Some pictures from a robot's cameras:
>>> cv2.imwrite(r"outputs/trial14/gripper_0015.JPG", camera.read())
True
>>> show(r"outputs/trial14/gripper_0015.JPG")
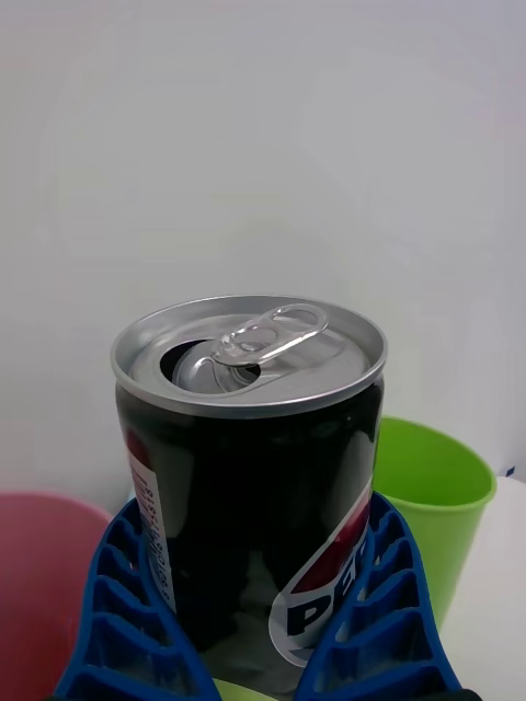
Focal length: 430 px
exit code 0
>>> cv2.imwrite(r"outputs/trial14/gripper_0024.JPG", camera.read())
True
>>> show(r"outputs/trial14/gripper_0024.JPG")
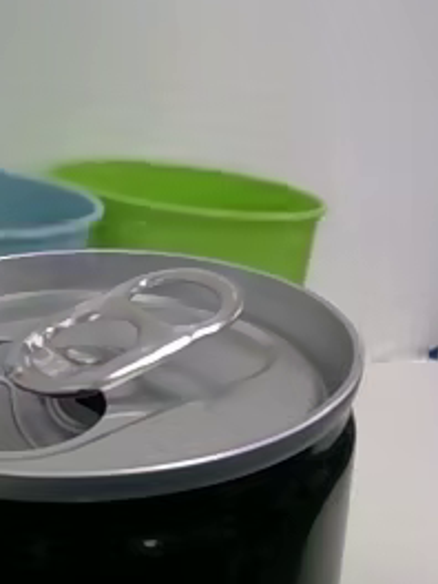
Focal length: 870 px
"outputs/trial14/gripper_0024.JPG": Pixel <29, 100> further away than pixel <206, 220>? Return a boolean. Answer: True
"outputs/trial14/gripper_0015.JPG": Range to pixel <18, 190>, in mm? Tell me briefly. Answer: Approximately 250 millimetres.
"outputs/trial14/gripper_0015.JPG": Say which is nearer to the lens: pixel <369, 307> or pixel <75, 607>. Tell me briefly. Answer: Looks like pixel <75, 607>.
